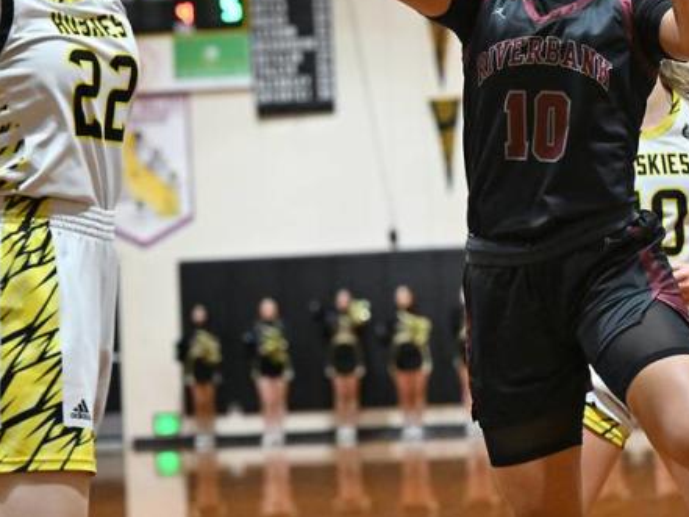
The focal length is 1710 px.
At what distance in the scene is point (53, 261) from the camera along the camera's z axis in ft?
9.43

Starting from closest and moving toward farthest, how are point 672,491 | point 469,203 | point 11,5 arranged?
point 11,5 < point 469,203 < point 672,491

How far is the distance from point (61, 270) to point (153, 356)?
48.4ft

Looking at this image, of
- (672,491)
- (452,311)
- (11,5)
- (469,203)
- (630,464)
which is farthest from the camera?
(452,311)

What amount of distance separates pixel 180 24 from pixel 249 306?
9.54ft

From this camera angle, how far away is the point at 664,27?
328 centimetres

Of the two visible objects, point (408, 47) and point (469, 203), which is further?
point (408, 47)

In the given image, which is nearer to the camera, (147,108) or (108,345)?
(108,345)

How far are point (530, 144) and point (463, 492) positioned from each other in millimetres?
7441

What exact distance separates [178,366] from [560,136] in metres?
14.4

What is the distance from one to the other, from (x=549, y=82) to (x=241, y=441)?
14009mm

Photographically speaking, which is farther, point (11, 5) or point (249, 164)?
point (249, 164)

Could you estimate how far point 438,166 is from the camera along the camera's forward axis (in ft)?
56.2

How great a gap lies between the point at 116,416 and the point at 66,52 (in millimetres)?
15130

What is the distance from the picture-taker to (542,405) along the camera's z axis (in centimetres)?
336

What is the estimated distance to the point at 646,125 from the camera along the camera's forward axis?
456cm

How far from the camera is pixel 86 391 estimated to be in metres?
2.88

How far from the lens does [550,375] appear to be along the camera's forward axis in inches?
132

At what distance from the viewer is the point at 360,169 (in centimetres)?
1725

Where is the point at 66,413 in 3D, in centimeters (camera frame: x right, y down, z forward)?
(-45, 25, 284)

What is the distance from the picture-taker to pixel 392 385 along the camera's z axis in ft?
55.2

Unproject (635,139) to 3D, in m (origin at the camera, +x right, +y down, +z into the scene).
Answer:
(0.58, -0.24, 3.38)

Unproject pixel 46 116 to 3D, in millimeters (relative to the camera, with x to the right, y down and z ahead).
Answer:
(-498, -238, 2887)
